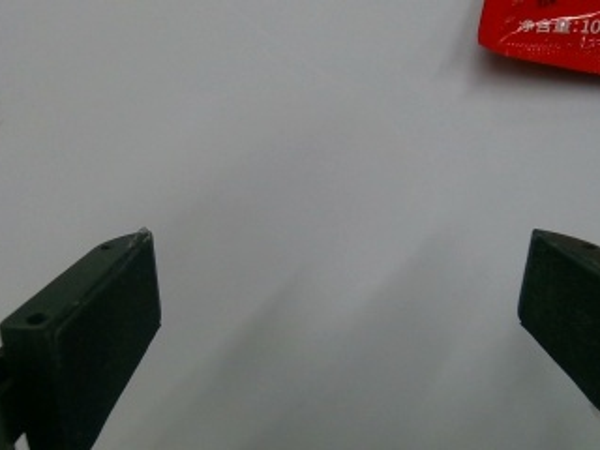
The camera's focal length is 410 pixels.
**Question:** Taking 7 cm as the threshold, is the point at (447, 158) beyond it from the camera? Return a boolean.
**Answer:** True

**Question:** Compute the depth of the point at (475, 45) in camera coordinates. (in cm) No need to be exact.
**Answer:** 18 cm.

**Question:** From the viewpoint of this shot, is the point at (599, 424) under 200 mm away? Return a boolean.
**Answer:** True

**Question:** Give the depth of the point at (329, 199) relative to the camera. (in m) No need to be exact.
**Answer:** 0.15 m.

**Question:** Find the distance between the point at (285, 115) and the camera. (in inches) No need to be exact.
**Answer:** 7 in.

